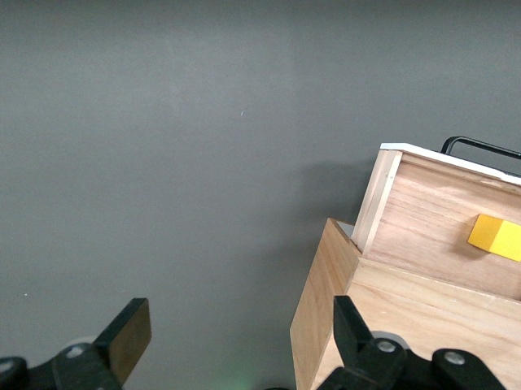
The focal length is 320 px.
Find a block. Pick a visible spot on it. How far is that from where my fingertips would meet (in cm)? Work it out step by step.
Where the fingertips would meet: pixel (243, 317), depth: about 16.4 cm
Block: pixel (494, 235), depth: about 44.2 cm
Forward = object depth - fingertip depth = 44.2 - 16.4 = 27.8 cm
Right of the fingertips: about 33.8 cm
Down from the fingertips: about -1.0 cm
Straight-line distance = sqrt(forward^2 + right^2 + down^2) = sqrt(27.8^2 + 33.8^2 + (-1.0)^2) = 43.8 cm
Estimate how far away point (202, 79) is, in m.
0.561
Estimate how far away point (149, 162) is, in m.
0.594
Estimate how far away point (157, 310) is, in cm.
66.0
